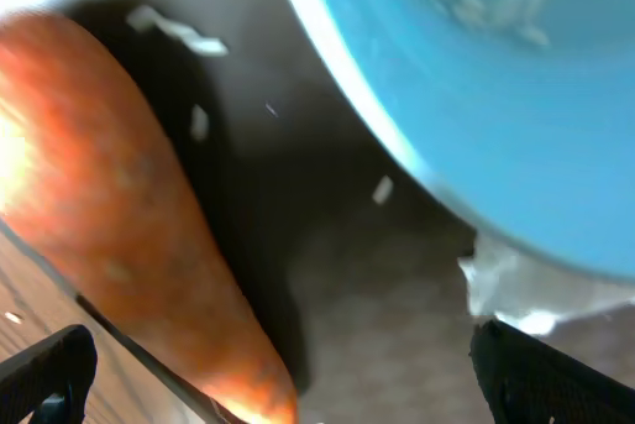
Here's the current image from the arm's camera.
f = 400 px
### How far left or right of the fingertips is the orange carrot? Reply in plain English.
About 1.1 in to the left, I think.

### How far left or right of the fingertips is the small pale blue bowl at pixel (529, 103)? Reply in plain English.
About 1.6 in to the right, I think.

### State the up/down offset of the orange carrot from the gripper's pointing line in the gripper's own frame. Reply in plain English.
1.7 in up.

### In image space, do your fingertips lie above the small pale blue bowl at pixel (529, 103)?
No.

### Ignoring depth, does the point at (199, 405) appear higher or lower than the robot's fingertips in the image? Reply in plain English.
The point at (199, 405) is lower in the image.

